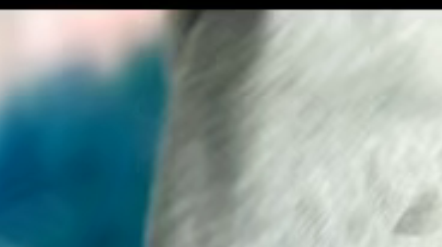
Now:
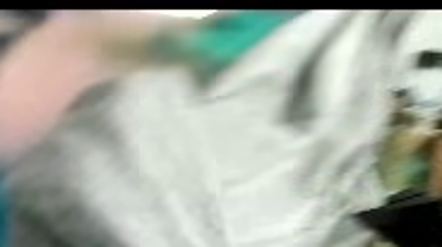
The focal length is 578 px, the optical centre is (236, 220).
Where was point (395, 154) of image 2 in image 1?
out of view
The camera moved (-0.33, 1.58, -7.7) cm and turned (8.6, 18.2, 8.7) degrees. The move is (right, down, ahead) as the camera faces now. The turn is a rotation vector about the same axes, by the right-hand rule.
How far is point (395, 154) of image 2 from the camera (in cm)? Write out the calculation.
In image 1: out of view, so can't triangulate
Depth ≈ 90.3 cm
